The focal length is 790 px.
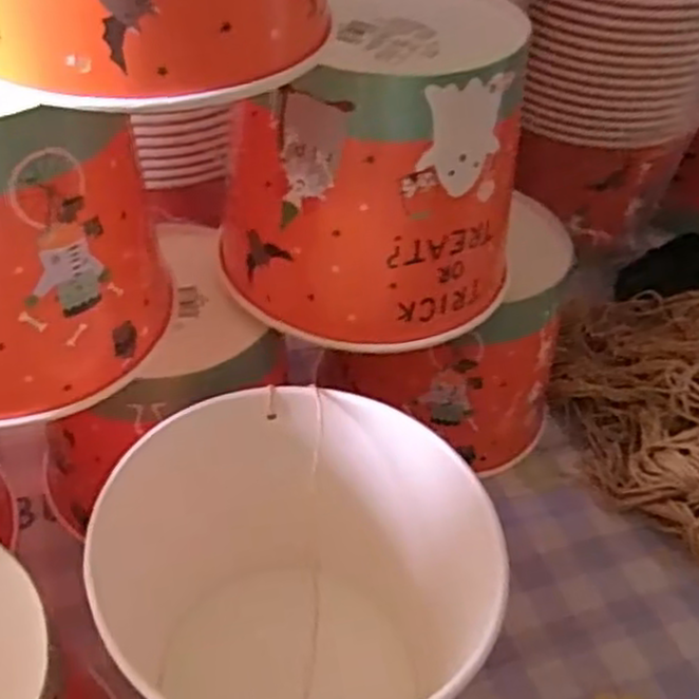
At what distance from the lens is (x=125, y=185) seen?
1.082ft

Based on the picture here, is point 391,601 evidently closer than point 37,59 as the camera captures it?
No

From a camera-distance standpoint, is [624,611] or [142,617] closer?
[142,617]

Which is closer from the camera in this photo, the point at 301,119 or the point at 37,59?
the point at 37,59

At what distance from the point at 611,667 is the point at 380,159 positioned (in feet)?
0.975

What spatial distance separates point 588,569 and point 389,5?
33.0cm

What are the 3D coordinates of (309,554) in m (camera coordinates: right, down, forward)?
(-0.022, 0.109, 0.424)

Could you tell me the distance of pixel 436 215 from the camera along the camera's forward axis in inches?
14.19

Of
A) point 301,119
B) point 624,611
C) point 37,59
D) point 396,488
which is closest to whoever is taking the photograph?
point 37,59

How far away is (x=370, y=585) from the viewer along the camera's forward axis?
1.384 feet

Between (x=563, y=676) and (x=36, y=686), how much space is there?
27.9 cm

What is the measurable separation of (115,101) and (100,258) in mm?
74

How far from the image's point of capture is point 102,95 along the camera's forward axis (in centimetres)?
27.7

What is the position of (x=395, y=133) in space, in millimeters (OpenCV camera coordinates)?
(19, -91, 335)

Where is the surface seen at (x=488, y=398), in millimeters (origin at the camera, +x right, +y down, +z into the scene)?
(82, 29, 479)

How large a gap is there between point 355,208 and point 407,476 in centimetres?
12.9

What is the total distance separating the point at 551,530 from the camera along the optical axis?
48.6 centimetres

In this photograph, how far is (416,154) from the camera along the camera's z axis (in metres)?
0.340

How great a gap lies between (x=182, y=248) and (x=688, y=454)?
33.3cm

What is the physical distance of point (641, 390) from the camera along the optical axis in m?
0.531

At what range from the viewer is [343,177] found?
345mm

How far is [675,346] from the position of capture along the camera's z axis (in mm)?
541

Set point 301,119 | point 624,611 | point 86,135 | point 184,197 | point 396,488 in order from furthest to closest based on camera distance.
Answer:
point 184,197, point 624,611, point 396,488, point 301,119, point 86,135
